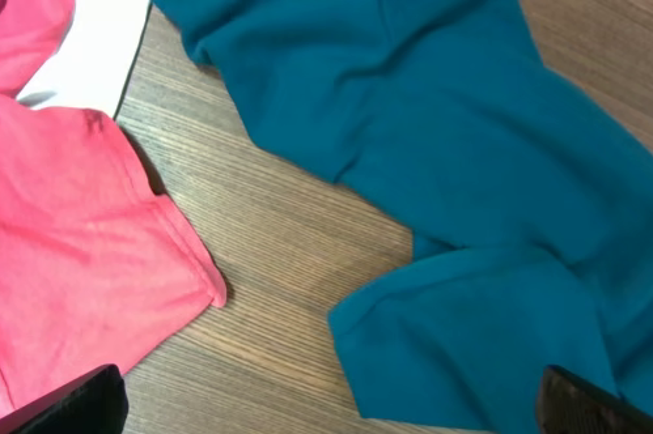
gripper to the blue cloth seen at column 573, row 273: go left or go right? Relative to my fingers, the blue cloth seen at column 573, row 273 is on my right.
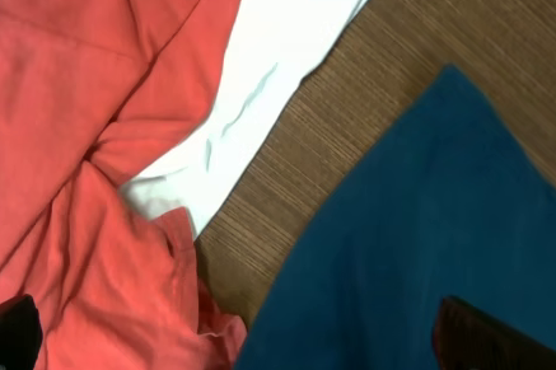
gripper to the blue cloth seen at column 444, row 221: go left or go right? Relative to my fingers, the blue cloth seen at column 444, row 221 is on my right.
